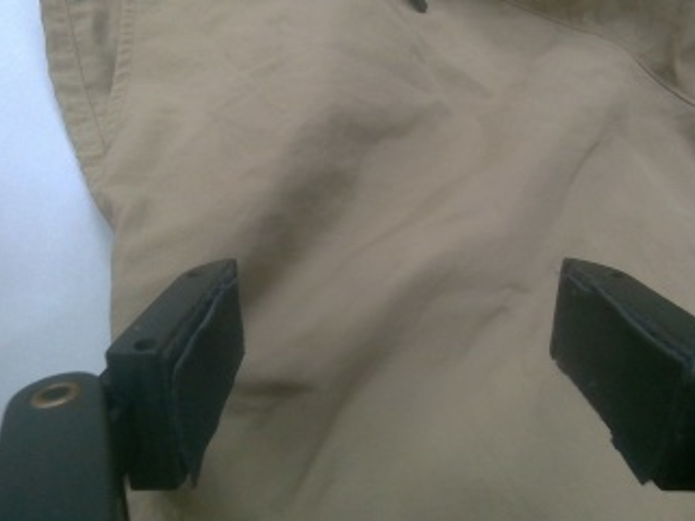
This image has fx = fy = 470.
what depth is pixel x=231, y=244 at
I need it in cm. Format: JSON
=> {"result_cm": 13.6}
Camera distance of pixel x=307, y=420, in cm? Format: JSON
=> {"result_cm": 14.2}
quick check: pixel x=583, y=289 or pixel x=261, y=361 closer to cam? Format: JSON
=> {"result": "pixel x=583, y=289"}
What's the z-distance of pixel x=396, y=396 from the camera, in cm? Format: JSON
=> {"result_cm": 15.3}
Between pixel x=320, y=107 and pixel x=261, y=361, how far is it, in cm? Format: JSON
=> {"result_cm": 8.6}
